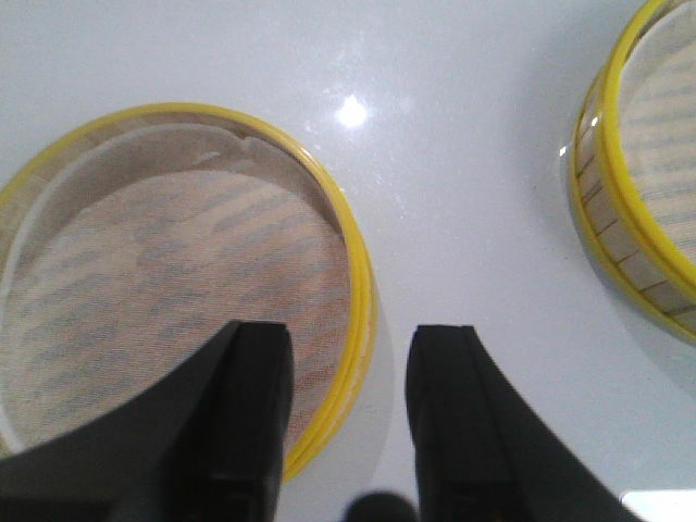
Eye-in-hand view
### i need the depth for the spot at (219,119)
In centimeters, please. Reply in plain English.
In this image, the depth of the spot at (219,119) is roughly 29.7 centimeters.

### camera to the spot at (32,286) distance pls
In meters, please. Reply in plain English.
The distance between the lens and the spot at (32,286) is 0.317 meters.

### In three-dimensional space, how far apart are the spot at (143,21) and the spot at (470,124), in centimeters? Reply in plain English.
From the spot at (143,21) to the spot at (470,124) it is 25.0 centimeters.

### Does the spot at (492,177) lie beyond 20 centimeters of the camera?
yes

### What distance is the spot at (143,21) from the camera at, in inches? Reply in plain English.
The spot at (143,21) has a depth from the camera of 15.5 inches.

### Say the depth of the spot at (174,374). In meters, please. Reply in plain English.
From the viewpoint of this photo, the spot at (174,374) is 0.090 meters away.

